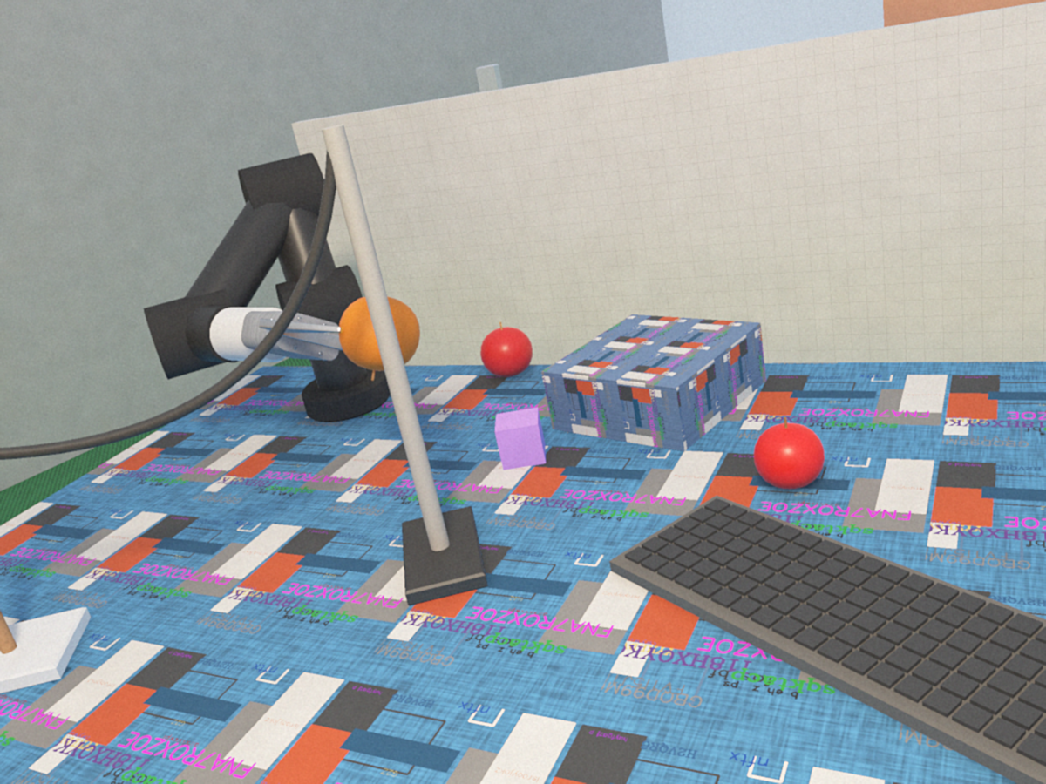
- distant one of pixel <682, 571>, the block at <520, 438>: The block at <520, 438>
- distant one of pixel <753, 273>, the keyboard at <861, 628>: Pixel <753, 273>
- distant one of the box at <655, 380>, pixel <849, 615>: The box at <655, 380>
- distant one of pixel <957, 673>, pixel <539, 77>: Pixel <539, 77>
- distant one of pixel <736, 379>, pixel <9, 644>: Pixel <736, 379>
- line length the block at <520, 438> to the keyboard at <861, 628>: 43.0 cm
